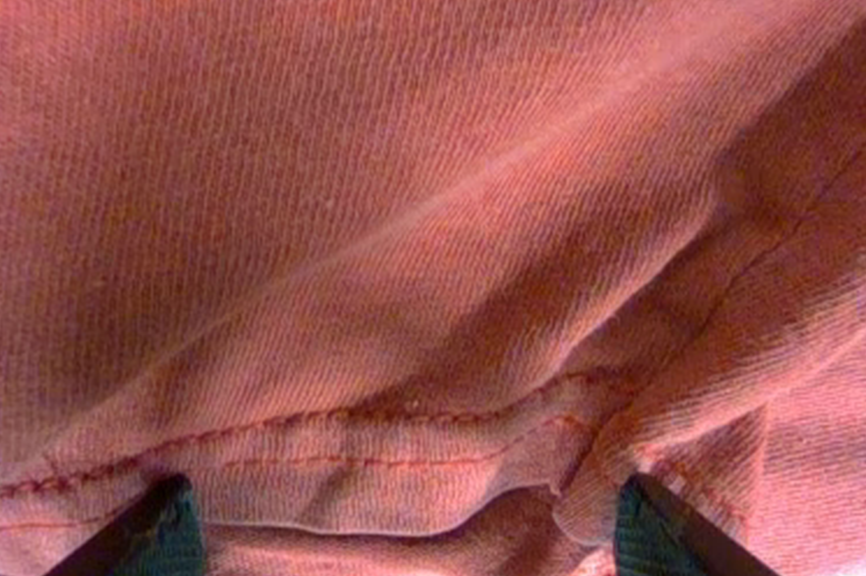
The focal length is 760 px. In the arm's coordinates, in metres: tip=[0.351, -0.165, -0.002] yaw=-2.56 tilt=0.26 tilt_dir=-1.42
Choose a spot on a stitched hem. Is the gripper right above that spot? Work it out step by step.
Stitched hem: pixel (365, 505)
Going straight down, the gripper lands at: (407, 516)
Offset right in the picture ≈ -0.006 m
Offset up in the picture ≈ 0.002 m
Picture right, in the arm's axes = (cos(yaw), sin(yaw)) = (cos(-2.56), sin(-2.56)) = (-0.836, -0.549)
Picture up, in the arm's axes = (-sin(yaw), cos(yaw)) = (0.549, -0.836)
Move = offset right · picture right + offset up · picture up = -0.006 · (-0.836, -0.549) + 0.002 · (0.549, -0.836) = (0.006, 0.002) m
Target = tip + move = (0.351, -0.165) + (0.006, 0.002) = (0.357, -0.163) m
Distance to move = √(0.006² + 0.002²) = 0.006 m
Lined up (within 0.02 m)? 0.006 < 0.02, so yes
